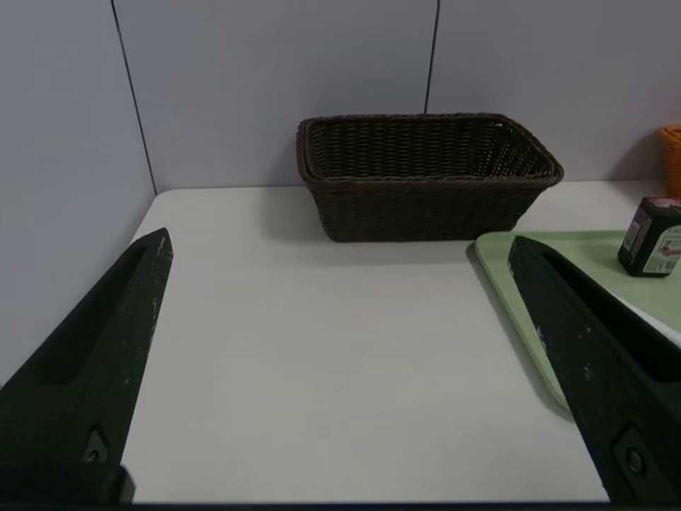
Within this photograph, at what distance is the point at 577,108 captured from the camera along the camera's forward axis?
2.171 ft

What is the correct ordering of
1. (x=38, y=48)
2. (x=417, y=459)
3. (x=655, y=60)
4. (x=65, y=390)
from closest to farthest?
(x=65, y=390), (x=417, y=459), (x=38, y=48), (x=655, y=60)

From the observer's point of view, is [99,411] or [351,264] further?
[351,264]

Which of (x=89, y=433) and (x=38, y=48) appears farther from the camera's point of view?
(x=38, y=48)

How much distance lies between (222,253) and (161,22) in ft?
0.988

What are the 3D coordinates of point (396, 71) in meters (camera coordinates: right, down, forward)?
(0.074, -0.245, 0.616)

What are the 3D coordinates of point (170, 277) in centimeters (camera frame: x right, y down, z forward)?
(-19.6, 2.5, 51.2)

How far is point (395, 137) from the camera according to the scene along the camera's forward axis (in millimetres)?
652

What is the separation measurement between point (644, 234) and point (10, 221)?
60.7cm

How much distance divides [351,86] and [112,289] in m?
0.586

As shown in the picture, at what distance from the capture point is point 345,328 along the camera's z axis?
1.477 feet

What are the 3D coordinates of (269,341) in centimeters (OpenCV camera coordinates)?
(-6.9, 8.2, 43.3)

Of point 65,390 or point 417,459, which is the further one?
point 417,459

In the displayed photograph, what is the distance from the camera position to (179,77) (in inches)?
23.51

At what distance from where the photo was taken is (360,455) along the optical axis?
341 mm

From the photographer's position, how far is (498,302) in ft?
1.603

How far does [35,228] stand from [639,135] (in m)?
0.782

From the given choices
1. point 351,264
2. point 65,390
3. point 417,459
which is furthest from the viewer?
point 351,264

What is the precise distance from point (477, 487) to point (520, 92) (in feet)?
1.710

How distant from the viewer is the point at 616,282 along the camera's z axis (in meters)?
0.514

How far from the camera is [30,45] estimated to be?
0.383 meters

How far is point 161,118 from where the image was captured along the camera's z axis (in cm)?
62.8

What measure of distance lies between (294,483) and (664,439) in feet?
0.965
